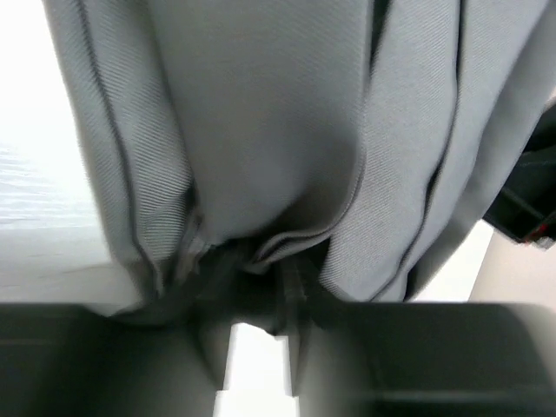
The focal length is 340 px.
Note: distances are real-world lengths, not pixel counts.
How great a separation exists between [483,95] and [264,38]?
0.300ft

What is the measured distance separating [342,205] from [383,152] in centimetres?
2.3

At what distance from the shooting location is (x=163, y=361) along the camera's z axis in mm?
55

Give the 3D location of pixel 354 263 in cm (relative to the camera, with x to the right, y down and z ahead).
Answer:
(3.1, 1.9, 12.5)

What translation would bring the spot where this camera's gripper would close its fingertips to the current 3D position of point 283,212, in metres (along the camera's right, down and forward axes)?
(0.010, -0.017, -0.032)

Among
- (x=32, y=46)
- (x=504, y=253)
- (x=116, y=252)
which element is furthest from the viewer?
(x=504, y=253)

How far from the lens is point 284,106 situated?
96mm

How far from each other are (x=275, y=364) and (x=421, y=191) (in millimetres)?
151

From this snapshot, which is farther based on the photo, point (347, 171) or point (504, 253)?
point (504, 253)

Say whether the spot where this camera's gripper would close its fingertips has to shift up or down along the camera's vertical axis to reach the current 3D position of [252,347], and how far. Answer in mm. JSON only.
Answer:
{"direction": "down", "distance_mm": 61}

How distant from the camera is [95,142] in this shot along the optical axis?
0.325 feet

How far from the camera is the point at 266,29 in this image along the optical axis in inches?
3.32

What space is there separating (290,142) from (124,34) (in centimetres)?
5.4

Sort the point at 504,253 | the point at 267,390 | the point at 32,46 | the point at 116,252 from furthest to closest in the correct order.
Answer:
1. the point at 504,253
2. the point at 267,390
3. the point at 116,252
4. the point at 32,46

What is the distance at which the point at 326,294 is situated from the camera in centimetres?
8.9

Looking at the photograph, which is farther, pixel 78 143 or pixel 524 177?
pixel 524 177

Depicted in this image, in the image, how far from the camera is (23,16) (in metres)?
0.081

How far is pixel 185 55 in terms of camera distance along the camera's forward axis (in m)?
0.092

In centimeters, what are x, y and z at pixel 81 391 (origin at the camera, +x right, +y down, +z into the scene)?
(-2.1, 2.0, 3.8)

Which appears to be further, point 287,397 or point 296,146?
point 287,397

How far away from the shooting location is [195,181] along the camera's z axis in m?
0.115

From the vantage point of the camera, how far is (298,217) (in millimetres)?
117

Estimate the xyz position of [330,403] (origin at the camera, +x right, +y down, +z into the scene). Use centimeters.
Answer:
(0.9, 2.9, 5.1)

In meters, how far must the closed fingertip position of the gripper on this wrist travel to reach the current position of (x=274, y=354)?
0.098

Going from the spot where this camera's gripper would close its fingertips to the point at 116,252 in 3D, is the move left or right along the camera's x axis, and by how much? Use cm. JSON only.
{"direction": "left", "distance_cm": 4.7}

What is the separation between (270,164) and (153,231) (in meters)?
0.046

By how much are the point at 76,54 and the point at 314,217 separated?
0.272 ft
